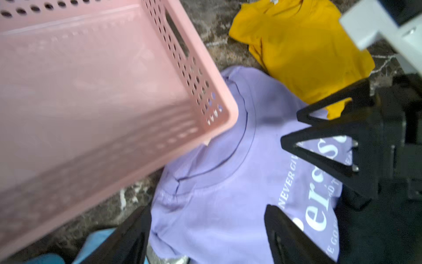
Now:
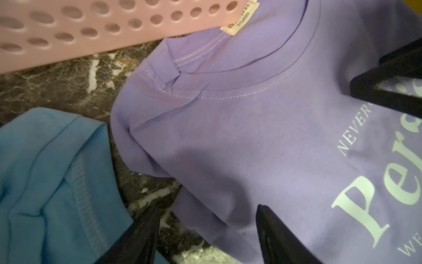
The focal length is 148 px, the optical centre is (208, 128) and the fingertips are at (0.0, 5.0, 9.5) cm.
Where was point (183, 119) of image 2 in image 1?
[185, 215]
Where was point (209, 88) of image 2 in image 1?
[198, 186]
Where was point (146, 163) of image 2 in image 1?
[170, 251]
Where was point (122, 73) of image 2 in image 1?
[141, 189]
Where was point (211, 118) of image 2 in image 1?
[202, 209]
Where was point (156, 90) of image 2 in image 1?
[168, 204]
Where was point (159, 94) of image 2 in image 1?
[171, 205]
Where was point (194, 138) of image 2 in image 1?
[194, 226]
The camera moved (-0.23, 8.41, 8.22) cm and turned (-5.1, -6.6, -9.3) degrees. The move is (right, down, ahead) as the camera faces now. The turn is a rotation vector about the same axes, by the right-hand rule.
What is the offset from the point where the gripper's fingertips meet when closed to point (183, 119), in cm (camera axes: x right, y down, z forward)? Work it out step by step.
Match in image 1: (185, 215)
Lens distortion: small, but non-square pixels can throw off triangulation
Depth ≈ 10.9 cm
Right of the camera = (x - centre x) × depth / focal length = (183 - 208) × 10.9 / 148 = -1.8 cm
Down from the camera = (y - centre y) × depth / focal length = (119 - 128) × 10.9 / 148 = -0.7 cm
Offset = (right, down, depth) - fingertips = (-1.8, -0.7, 10.9) - (0.0, 5.0, 9.5) = (-1.8, -5.7, 1.4) cm
If I closed now, would that point be between the fingertips? no
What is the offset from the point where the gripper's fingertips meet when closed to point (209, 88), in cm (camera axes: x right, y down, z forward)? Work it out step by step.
Match in image 1: (198, 186)
Lens distortion: small, but non-square pixels can throw off triangulation
Depth ≈ 11.5 cm
Right of the camera ≈ 0.1 cm
Down from the camera ≈ -2.9 cm
Offset = (right, down, depth) - fingertips = (0.1, -2.9, 11.5) - (0.0, 5.0, 9.5) = (0.1, -7.9, 2.0) cm
If I closed now, would that point be between the fingertips? no
